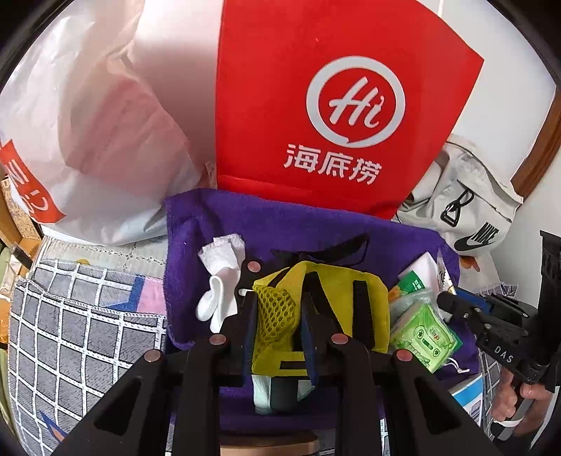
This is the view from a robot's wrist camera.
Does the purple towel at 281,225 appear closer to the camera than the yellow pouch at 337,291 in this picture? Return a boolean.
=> false
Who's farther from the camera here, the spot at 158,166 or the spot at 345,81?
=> The spot at 158,166 is the more distant one.
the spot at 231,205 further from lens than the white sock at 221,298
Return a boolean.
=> true
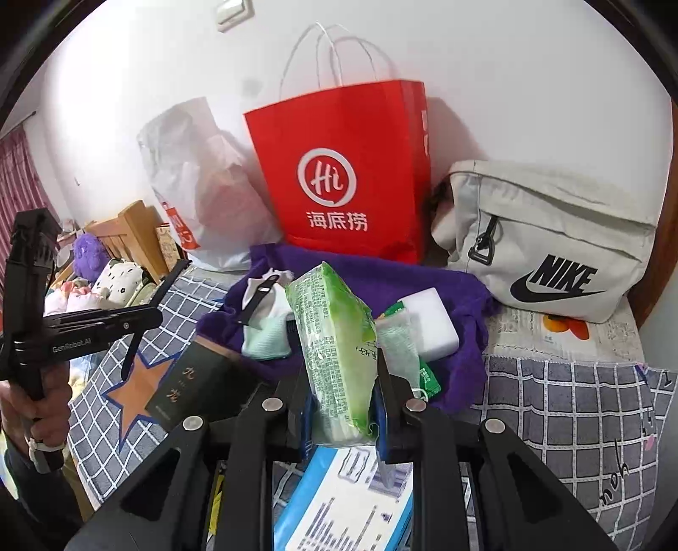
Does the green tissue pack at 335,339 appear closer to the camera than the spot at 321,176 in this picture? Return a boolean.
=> true
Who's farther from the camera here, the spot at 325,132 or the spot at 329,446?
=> The spot at 325,132 is the more distant one.
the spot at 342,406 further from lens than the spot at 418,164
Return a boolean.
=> false
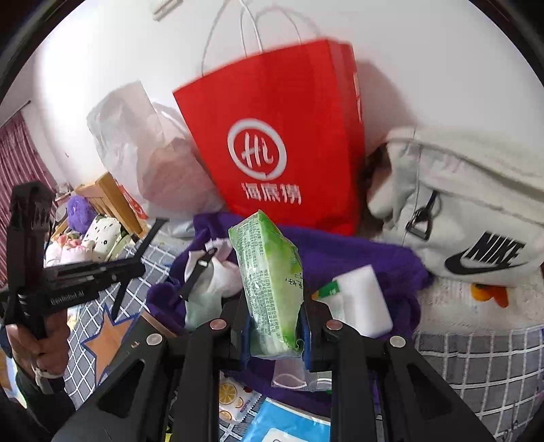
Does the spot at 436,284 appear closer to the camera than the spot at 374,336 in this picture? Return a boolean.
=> false
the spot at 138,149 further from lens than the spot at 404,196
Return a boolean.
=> true
